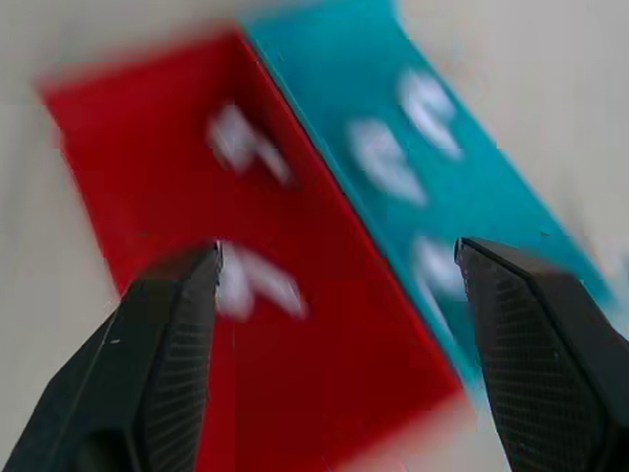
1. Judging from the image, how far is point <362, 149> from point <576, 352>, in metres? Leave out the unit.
0.162
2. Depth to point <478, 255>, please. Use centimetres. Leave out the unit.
9.4
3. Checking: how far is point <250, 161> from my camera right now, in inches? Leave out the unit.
8.8
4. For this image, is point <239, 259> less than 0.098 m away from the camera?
no
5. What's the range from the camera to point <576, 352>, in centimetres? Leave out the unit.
6.4
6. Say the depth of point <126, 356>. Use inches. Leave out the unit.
2.6
